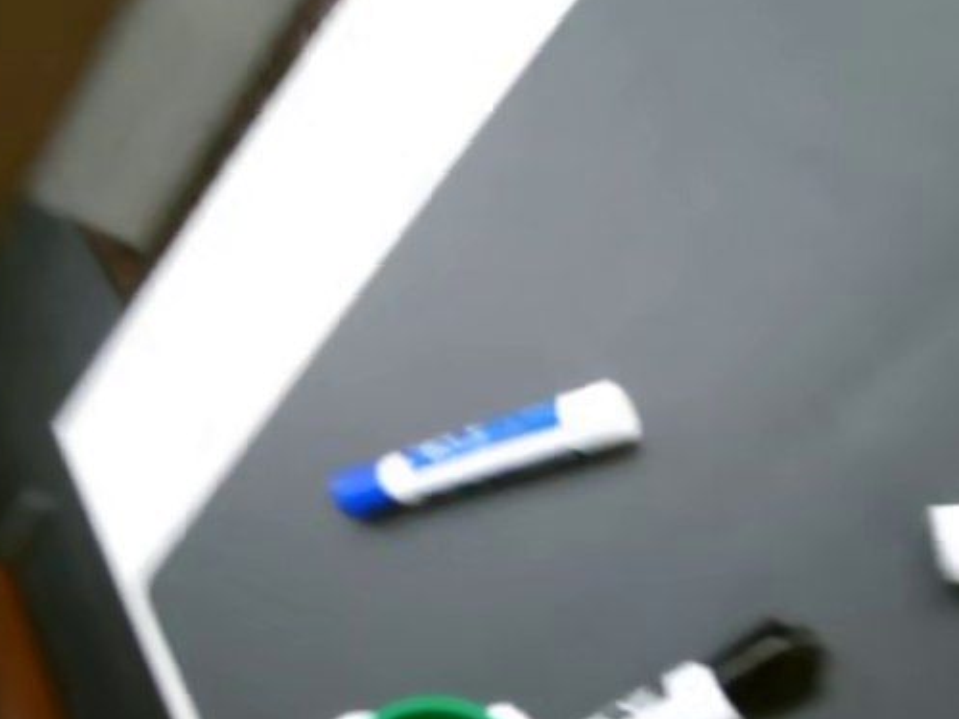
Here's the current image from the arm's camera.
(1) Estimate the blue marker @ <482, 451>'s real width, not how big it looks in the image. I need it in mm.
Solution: 21 mm
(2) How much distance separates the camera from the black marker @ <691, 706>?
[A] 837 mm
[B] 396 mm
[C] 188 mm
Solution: C
